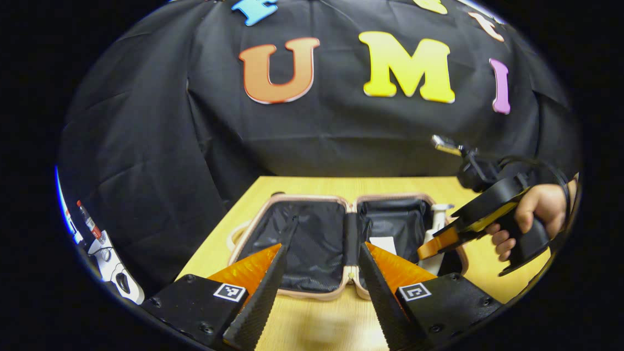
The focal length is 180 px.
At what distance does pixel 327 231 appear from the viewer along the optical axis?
1.229 feet

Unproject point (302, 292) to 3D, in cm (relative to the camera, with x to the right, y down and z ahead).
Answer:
(-2.3, 23.0, 24.1)

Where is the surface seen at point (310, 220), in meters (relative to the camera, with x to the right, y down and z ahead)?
(-0.005, 0.123, 0.414)

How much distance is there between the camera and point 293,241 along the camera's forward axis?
362 mm

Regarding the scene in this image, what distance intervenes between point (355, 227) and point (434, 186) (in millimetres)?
454

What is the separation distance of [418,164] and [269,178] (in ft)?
1.964

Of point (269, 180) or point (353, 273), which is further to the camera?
point (269, 180)

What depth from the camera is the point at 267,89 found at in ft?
1.742

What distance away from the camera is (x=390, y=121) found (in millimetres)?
522

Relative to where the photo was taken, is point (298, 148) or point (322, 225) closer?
point (322, 225)

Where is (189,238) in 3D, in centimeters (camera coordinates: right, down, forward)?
(-52.8, 30.1, 57.3)

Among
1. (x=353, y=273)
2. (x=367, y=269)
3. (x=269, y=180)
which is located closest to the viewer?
(x=367, y=269)

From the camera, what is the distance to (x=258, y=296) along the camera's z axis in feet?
0.226

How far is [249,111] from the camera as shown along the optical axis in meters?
0.579

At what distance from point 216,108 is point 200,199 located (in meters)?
0.427

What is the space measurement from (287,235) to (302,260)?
0.271 ft

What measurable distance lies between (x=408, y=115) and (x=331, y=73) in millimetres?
300

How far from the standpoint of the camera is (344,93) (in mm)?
499

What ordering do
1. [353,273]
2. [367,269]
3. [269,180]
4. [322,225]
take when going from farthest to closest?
[269,180] → [322,225] → [353,273] → [367,269]

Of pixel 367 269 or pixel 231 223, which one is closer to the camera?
pixel 367 269

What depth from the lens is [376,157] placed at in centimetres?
60.1

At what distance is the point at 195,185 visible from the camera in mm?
615

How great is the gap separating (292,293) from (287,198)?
291 mm
